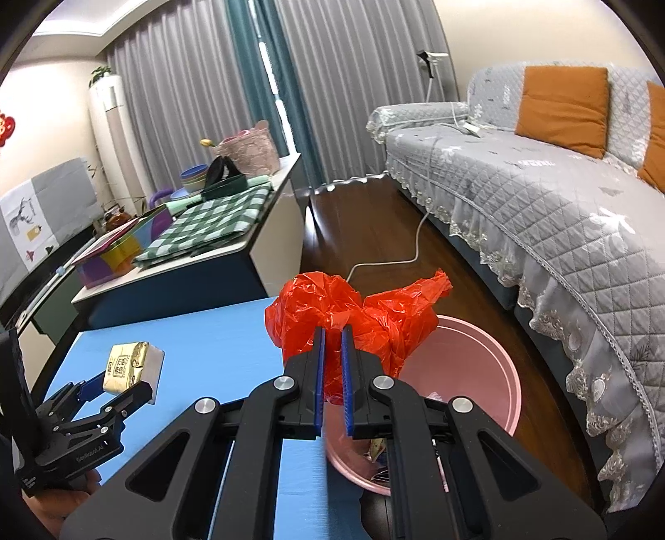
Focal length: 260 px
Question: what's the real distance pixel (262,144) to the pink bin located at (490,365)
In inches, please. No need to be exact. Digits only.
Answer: 36

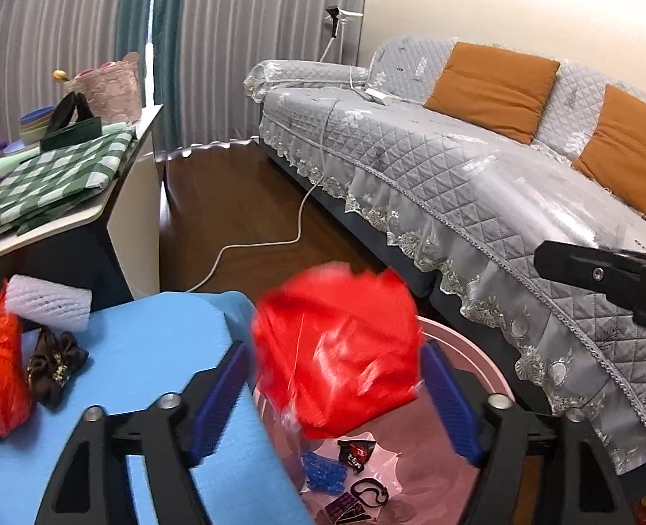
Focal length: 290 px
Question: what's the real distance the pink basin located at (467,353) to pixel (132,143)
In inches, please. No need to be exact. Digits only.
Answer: 21

